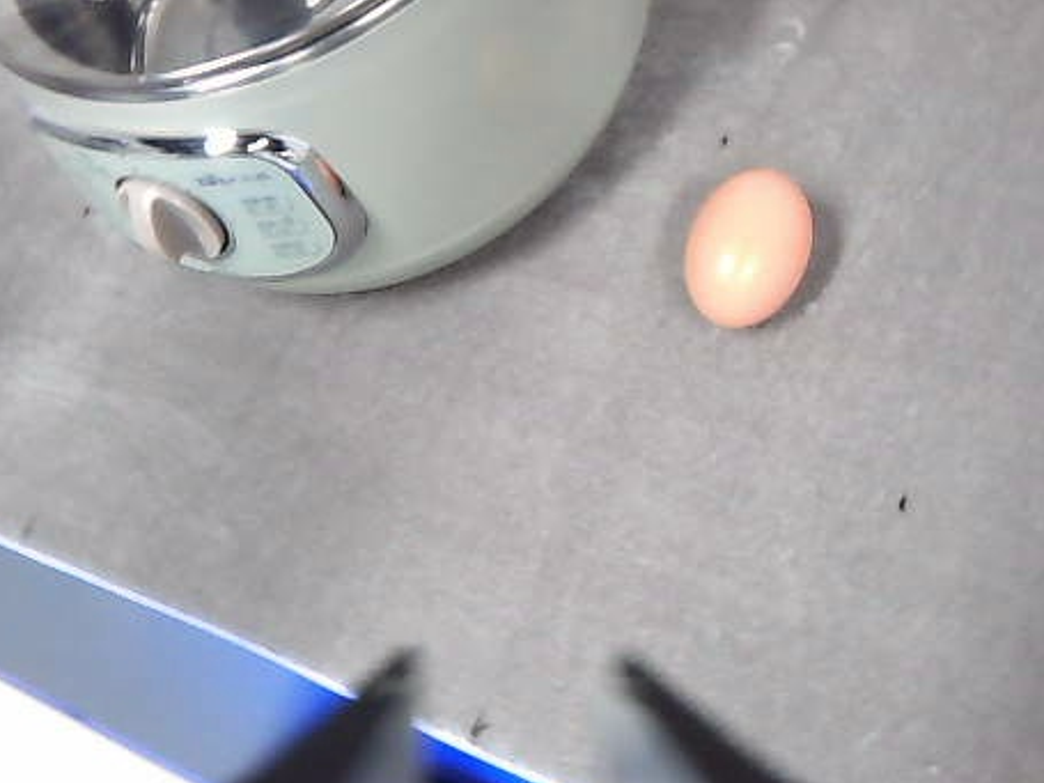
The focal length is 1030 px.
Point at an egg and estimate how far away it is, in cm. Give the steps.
Position in the image: (749, 246)
Edge pixels: (750, 171), (750, 327)
Size in pixels = 327 - 171 = 156 px
Actual size ≈ 5.6 cm
Distance = focal length × actual size / size in pixels = 1030 × 5.6 / 156 = 37.0 cm
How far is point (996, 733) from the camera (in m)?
0.32
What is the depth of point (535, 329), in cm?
41.0
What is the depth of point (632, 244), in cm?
41.2
